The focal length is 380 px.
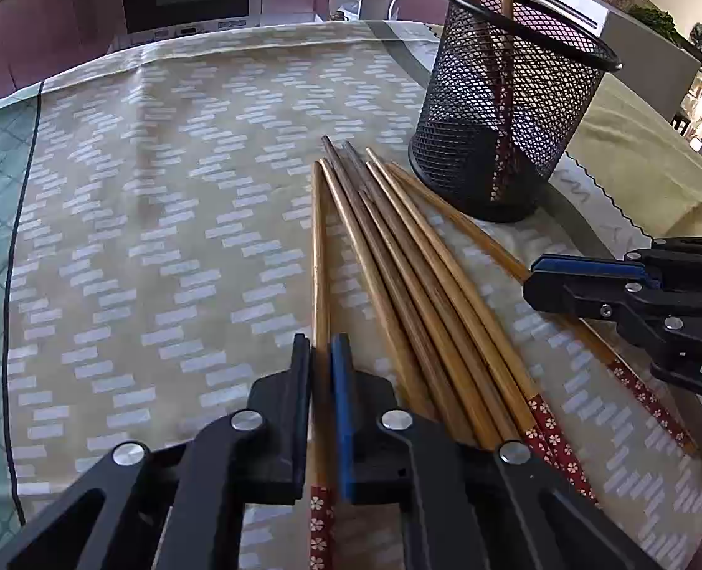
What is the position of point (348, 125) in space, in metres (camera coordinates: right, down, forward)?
(0.000, -0.091, 0.207)

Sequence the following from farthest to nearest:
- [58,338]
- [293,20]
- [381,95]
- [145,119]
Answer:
[293,20], [381,95], [145,119], [58,338]

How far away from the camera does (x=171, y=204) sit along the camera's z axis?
157 mm

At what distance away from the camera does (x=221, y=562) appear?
1.82 inches

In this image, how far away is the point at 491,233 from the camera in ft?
0.58

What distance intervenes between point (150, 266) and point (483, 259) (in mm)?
143

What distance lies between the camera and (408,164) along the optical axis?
0.20 metres

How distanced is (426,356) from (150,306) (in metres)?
0.10

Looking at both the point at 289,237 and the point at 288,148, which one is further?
the point at 288,148

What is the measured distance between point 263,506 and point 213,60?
0.26 metres

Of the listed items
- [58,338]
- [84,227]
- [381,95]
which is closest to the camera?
[58,338]

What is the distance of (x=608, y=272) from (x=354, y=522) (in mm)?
129

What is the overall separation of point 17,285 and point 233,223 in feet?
0.34

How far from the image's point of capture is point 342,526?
0.10 meters

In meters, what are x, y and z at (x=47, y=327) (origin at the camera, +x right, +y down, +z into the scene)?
(-0.117, 0.020, 0.115)

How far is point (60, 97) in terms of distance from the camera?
17.9 centimetres

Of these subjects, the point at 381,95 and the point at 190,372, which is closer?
the point at 190,372

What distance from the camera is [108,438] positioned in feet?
0.33

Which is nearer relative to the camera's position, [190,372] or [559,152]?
[190,372]

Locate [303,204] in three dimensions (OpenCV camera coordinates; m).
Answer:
(-0.021, -0.036, 0.169)

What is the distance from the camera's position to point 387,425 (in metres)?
0.08

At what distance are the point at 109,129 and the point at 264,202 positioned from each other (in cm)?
11.2

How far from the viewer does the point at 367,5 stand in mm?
1376
